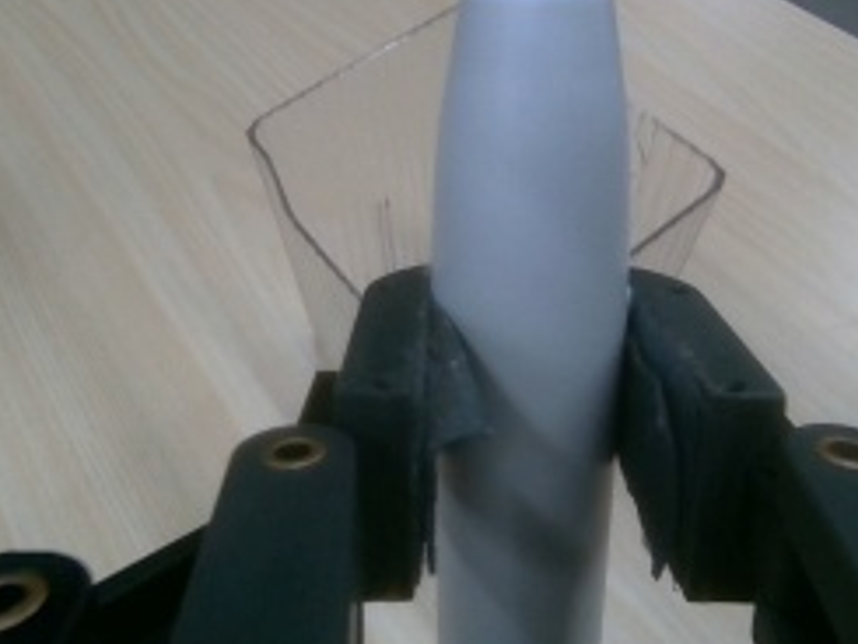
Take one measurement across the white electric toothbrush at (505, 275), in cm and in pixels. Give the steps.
True size ≈ 2.2 cm
Edges: (435, 274), (624, 278)
Apparent size = √((624 - 435)² + (278 - 274)²) = 189 px
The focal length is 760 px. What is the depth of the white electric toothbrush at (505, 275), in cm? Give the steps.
Depth = focal length · true size / apparent size = 760 · 2.2 / 189 = 8.8 cm
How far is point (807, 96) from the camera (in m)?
0.408
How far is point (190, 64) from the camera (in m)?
0.422
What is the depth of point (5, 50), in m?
0.430
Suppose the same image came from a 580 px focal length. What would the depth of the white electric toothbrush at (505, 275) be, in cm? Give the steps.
Depth = focal length · true size / apparent size = 580 · 2.2 / 189 = 6.8 cm
